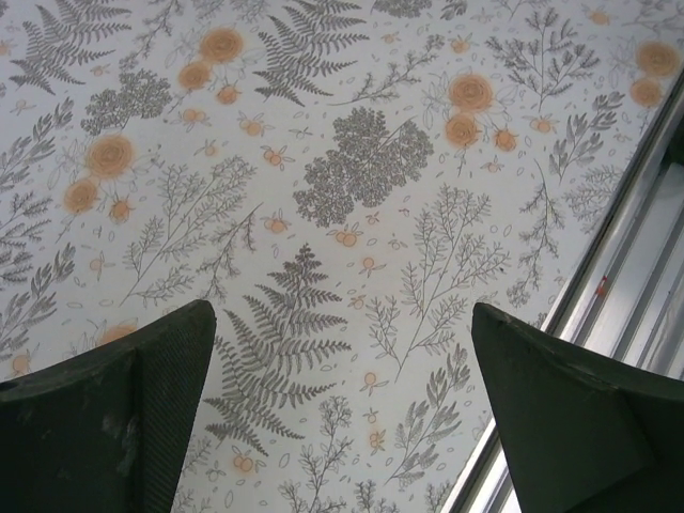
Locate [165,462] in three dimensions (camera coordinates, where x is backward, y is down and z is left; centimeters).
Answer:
(-10.9, 5.4, 4.6)

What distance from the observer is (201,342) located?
0.136m

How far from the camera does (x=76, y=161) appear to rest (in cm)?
36.3

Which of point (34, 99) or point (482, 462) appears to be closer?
point (482, 462)

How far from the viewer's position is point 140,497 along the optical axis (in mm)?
97

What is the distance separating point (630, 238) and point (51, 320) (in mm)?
469

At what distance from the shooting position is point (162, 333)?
10.9 centimetres

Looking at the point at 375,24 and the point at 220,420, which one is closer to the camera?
the point at 220,420

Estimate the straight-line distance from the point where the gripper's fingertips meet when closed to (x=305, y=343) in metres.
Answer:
0.177

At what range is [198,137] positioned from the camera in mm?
369

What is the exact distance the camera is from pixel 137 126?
1.221 ft

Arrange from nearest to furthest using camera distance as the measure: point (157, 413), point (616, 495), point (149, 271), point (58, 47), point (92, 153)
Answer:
point (616, 495) → point (157, 413) → point (149, 271) → point (92, 153) → point (58, 47)

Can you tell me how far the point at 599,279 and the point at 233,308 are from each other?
29.1 cm

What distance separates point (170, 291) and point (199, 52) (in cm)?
23.0

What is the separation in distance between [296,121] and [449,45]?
0.165 m

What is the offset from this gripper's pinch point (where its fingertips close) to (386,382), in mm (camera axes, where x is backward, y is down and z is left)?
(-161, 74, -35)

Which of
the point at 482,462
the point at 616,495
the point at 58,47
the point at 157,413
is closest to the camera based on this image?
the point at 616,495

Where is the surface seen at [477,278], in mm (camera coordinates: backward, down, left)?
(-331, 17, -110)

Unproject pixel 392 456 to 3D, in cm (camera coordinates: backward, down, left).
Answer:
(-29.6, 14.2, -3.9)

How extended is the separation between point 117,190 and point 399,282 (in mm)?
250

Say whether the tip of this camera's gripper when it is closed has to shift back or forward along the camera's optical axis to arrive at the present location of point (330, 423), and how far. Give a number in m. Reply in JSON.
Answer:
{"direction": "forward", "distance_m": 0.153}

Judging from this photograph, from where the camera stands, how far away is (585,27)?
1.308 feet

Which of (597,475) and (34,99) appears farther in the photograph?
(34,99)

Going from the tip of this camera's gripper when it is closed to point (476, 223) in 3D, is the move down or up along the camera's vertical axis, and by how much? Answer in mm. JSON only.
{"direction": "up", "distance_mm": 46}

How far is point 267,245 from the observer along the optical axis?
1.116ft

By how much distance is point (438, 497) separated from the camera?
289 mm

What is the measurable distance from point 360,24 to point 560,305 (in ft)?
1.028
